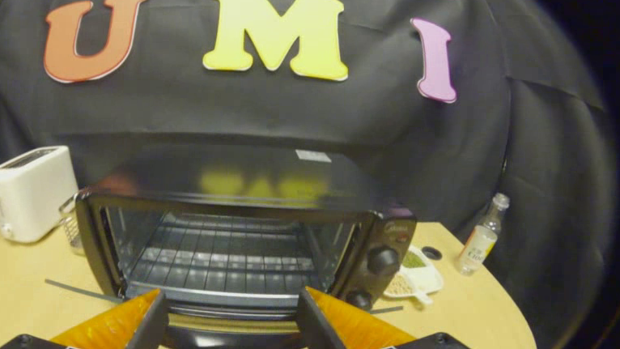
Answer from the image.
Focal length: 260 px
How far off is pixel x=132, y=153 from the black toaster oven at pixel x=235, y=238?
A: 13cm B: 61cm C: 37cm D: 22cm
C
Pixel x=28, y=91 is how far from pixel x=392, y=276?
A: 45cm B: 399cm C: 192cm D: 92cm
D
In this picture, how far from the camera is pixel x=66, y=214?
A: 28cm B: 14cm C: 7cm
A
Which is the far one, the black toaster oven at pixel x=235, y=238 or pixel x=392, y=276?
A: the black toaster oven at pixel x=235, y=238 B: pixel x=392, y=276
A
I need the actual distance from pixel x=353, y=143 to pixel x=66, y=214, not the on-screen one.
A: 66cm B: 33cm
A
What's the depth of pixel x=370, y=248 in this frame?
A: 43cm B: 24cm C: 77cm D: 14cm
B
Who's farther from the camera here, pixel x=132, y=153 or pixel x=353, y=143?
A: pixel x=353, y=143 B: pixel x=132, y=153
A
